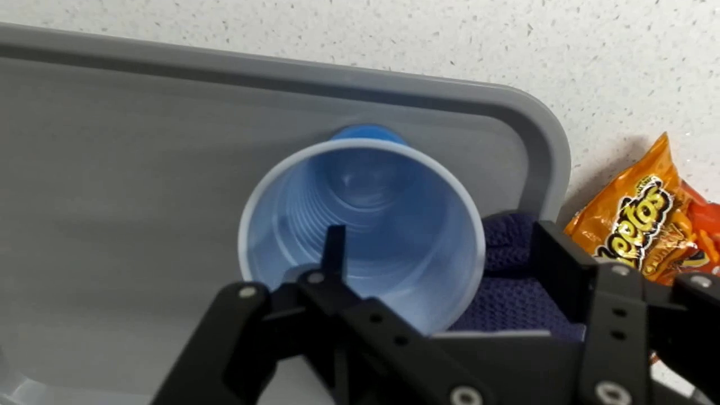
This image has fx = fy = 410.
1. Give me the range from the camera to the dark purple cloth at (517, 303).
Maybe 23.5 centimeters.
2. Report the depth value at pixel (169, 67).
It's roughly 23.8 centimeters from the lens.
3. I'd like the distance from the camera to pixel (115, 211).
The camera is 28.0 centimeters from pixel (115, 211).
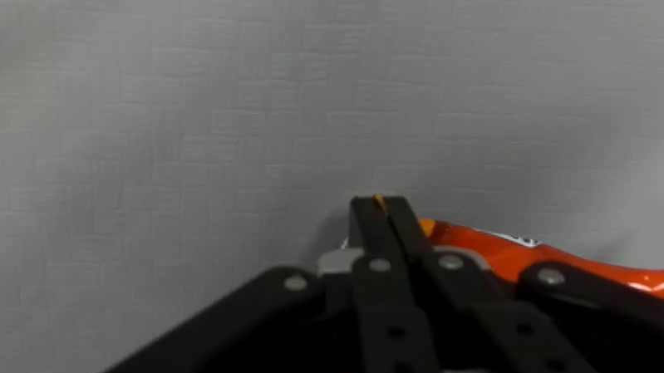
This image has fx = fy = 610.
4. Give me the range from the camera to pixel (280, 139).
Maybe 17.5 centimeters.
5. Report the depth value at pixel (328, 134).
It's roughly 17.8 centimeters from the lens.
6. I'd like the distance from the camera to pixel (125, 287).
The camera is 18.5 centimeters from pixel (125, 287).
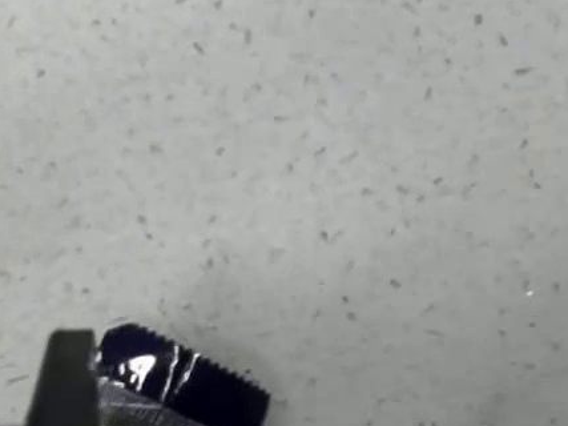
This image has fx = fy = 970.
7. Give me the range from the camera to the bar at (180, 402).
Maybe 23.9 centimeters.
8. Report the depth value at pixel (532, 257).
It's roughly 24.5 centimeters from the lens.
9. I'd like the distance from the camera to pixel (280, 325).
The camera is 24.6 centimeters from pixel (280, 325).
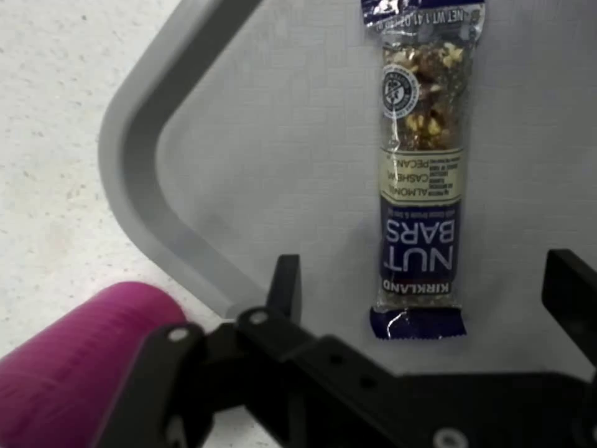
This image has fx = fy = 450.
10. Give me the range from the camera to pixel (43, 133).
Maybe 23.4 centimeters.
11. Report the depth value at the grey rectangular plastic tray at (127, 150).
It's roughly 21.3 centimeters from the lens.
12. I'd like the distance from the camera to pixel (29, 45).
The camera is 21.8 centimeters from pixel (29, 45).
